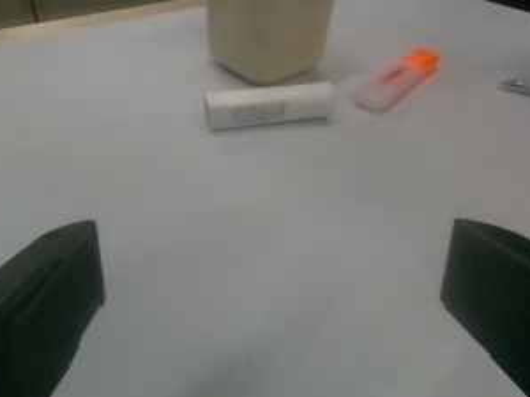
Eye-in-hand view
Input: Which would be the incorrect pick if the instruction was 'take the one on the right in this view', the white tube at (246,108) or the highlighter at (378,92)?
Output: the white tube
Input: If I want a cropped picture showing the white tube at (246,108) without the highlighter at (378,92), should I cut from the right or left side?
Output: right
